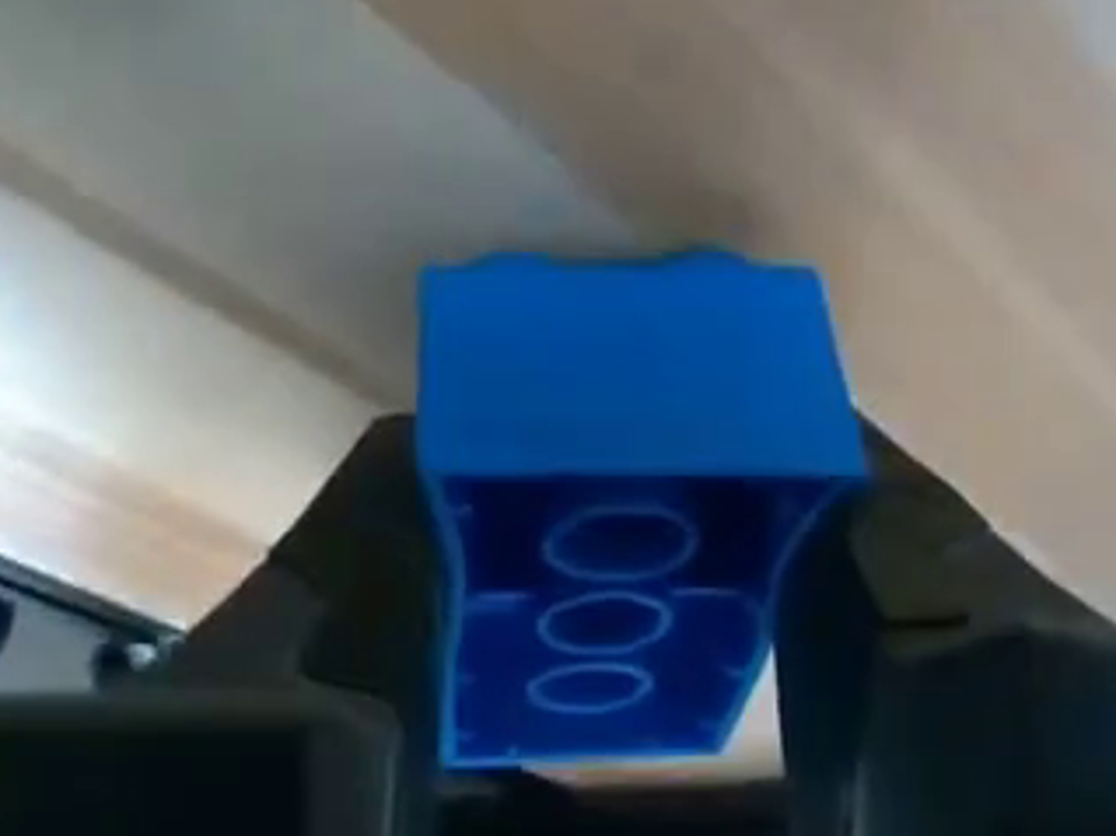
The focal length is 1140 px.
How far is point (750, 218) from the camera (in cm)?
9.0
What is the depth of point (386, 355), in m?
0.114
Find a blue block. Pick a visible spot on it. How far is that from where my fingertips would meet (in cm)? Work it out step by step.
Where the fingertips would meet: pixel (533, 466), depth ≈ 10.9 cm
Blue block: pixel (638, 428), depth ≈ 8.4 cm
Ahead = object depth - fingertip depth = 8.4 - 10.9 = -2.5 cm
Right of the fingertips ≈ 0.5 cm
Down from the fingertips ≈ -0.7 cm
Distance = √(ahead² + right² + down²) = √((-2.5)² + 0.5² + (-0.7)²) = 2.6 cm
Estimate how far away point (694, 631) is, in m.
0.086
